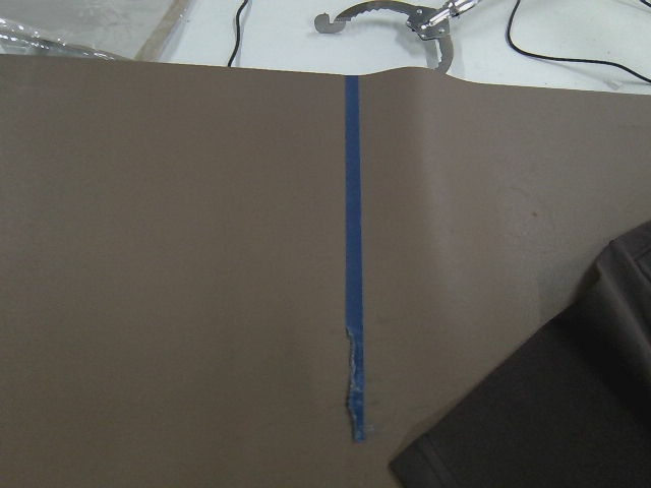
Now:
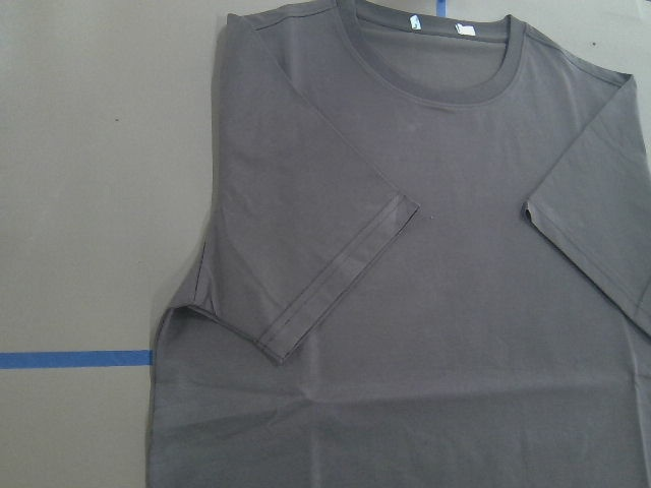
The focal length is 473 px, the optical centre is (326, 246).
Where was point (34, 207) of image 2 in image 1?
out of view
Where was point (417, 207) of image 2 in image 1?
out of view
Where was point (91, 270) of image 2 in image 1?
out of view
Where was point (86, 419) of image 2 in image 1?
out of view
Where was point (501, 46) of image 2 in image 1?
out of view
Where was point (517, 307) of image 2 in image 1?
out of view
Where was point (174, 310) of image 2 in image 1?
out of view
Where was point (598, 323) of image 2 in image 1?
out of view
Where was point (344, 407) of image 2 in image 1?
out of view
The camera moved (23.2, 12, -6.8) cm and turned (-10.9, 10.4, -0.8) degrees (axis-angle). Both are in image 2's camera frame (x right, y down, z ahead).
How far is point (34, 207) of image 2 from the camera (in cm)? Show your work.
Same point in image 1: out of view, so can't triangulate
Estimated depth ≈ 32.5 cm
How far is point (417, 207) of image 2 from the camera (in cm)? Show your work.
Same point in image 1: out of view, so can't triangulate
Estimated depth ≈ 39.5 cm
